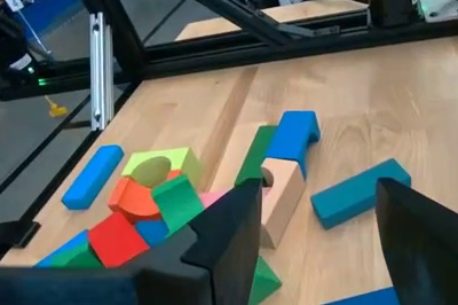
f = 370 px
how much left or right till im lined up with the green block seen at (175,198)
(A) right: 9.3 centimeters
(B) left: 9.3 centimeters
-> B
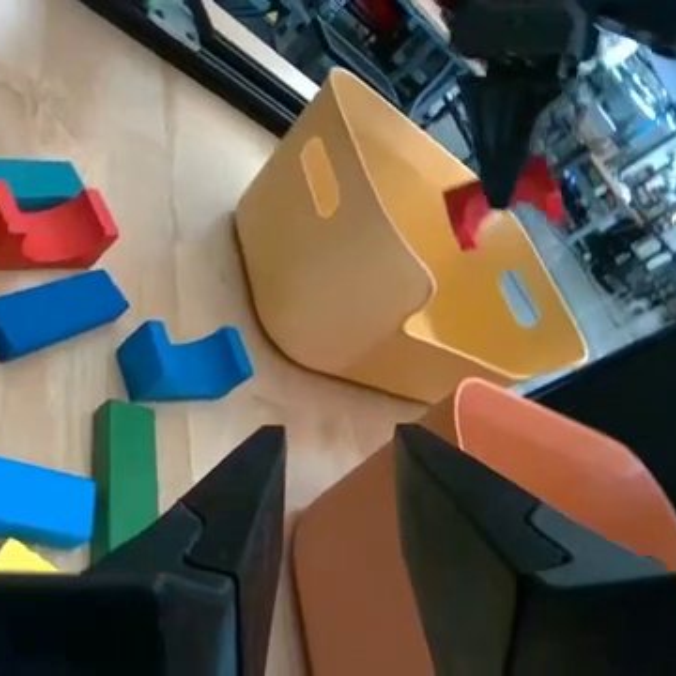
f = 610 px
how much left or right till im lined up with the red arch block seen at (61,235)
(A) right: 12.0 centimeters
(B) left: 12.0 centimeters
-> B
